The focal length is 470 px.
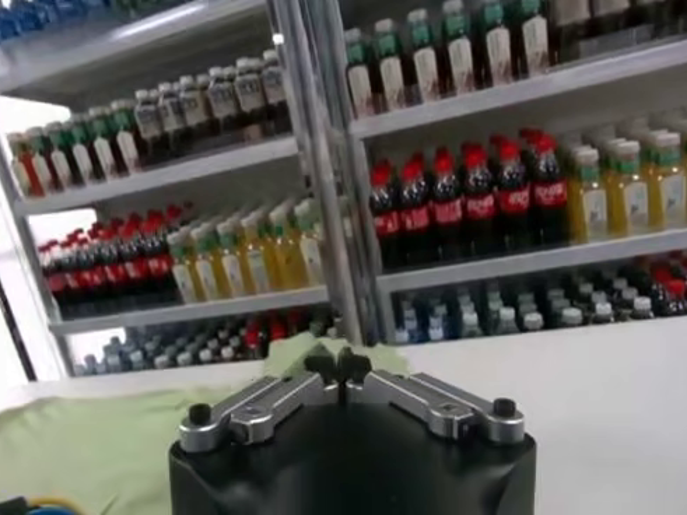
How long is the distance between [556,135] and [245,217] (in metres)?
0.860

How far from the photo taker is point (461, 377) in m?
0.472

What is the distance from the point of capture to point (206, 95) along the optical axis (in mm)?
1124

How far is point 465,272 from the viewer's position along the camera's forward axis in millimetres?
1035

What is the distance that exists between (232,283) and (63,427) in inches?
25.85

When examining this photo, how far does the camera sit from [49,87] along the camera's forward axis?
1.330 m

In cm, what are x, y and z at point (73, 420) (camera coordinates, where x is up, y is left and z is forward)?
(-20.0, 33.1, 55.0)

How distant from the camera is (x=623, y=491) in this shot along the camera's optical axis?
0.303 m

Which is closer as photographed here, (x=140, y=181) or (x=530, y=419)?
(x=530, y=419)

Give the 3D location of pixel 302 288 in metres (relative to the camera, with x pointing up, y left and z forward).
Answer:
(-0.076, 0.099, 1.120)

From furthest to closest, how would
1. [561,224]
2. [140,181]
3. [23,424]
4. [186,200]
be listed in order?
[186,200], [140,181], [561,224], [23,424]

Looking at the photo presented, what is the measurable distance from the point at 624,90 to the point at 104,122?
4.443ft

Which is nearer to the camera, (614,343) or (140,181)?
(614,343)

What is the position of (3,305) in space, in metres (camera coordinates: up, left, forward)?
(-0.133, 0.936, 1.229)

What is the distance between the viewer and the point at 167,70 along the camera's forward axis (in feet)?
4.574

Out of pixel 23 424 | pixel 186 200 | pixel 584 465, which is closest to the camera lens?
pixel 584 465

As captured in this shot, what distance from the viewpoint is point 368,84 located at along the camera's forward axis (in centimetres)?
103.2

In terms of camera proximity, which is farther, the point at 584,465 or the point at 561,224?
the point at 561,224

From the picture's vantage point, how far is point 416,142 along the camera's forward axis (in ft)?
4.366

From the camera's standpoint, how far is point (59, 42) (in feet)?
3.869

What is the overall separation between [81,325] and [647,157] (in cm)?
145.8

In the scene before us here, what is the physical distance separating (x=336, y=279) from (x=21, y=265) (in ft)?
6.200

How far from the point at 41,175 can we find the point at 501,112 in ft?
4.201
